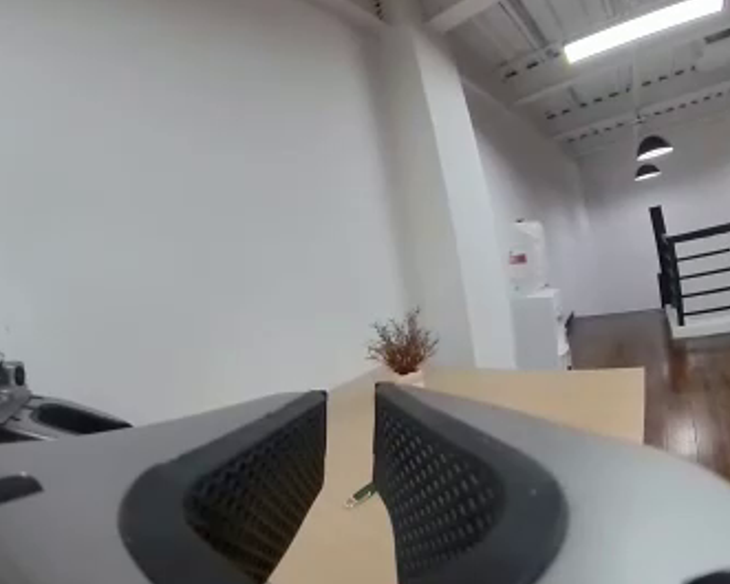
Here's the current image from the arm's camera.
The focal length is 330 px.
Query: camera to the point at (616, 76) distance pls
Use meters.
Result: 2.95 m
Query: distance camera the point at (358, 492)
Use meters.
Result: 0.63 m
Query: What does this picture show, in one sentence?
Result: A gripper with two dark, textured fingers reaches over a light tan table with a small reddish-brown plant on it, in a white-walled room with a wooden floor.
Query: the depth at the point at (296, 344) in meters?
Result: 1.22 m
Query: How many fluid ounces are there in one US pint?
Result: There are 16 US fluid ounces in one US pint.
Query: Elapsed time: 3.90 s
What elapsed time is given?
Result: 3.90 s
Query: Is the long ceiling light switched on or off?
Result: The long ceiling light is switched on.
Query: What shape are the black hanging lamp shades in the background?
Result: Dome-shaped
